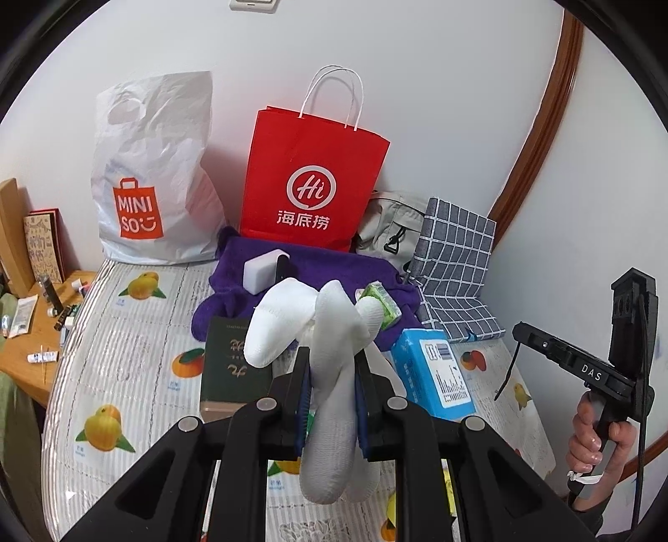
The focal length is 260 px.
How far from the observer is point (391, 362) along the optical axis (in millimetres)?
401

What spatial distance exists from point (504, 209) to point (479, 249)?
0.23 m

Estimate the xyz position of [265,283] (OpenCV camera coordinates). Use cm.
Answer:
(-10.5, -1.0, 40.7)

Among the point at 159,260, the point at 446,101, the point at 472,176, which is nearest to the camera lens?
the point at 159,260

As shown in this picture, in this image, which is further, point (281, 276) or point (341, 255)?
point (341, 255)

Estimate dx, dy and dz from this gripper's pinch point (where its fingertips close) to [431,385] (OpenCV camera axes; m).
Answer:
(0.140, 0.097, 0.187)

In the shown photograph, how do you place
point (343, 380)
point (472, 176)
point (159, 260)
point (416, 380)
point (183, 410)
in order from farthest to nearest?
point (472, 176) > point (159, 260) > point (416, 380) > point (183, 410) > point (343, 380)

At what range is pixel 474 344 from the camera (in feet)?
1.63

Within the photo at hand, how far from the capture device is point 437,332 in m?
0.40

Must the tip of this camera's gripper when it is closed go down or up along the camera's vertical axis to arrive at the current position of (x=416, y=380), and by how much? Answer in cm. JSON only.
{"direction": "down", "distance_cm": 9.3}

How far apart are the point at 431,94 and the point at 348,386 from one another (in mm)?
607

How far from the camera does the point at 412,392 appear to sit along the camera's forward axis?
0.34 metres

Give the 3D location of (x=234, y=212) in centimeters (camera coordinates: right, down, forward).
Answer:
(-21.0, -17.2, 52.1)

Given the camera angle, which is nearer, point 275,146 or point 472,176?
point 275,146

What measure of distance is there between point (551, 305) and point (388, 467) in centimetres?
61.2

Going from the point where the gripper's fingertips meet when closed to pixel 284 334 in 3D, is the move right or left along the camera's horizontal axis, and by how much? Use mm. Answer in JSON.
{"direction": "left", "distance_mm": 20}

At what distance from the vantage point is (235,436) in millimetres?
59

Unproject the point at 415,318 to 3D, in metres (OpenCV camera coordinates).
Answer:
(0.154, 0.051, 0.446)

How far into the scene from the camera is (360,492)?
94 mm

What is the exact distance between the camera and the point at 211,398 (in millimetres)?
219

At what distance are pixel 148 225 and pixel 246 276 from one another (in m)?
0.18

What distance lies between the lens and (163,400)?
0.24 metres

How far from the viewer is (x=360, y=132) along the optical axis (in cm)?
36.0

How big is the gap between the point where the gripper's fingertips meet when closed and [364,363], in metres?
0.03

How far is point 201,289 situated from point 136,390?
0.648 ft

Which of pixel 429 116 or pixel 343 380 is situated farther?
pixel 429 116

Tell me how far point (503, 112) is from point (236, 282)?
772 mm
